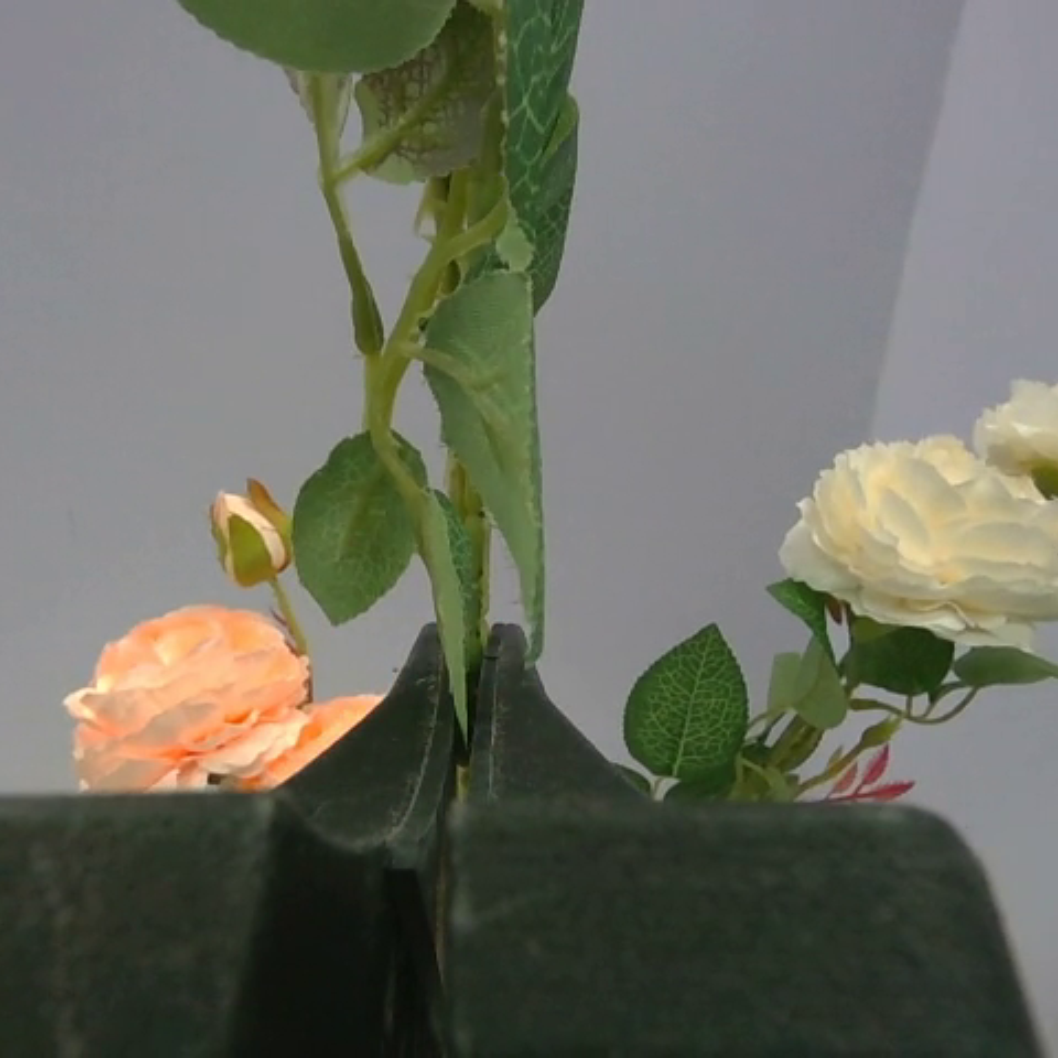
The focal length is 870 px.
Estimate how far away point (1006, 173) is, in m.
0.477
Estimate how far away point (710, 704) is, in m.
0.249
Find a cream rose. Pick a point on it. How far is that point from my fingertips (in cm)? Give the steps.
Where the fingertips would meet: pixel (477, 648), depth ≈ 14.9 cm
Cream rose: pixel (935, 541), depth ≈ 20.6 cm
Forward = object depth - fingertip depth = 20.6 - 14.9 = 5.7 cm
Right of the fingertips ≈ 10.7 cm
Down from the fingertips ≈ -1.8 cm
Total distance = √(forward² + right² + down²) = √(5.7² + 10.7² + (-1.8)²) = 12.3 cm
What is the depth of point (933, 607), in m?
0.208
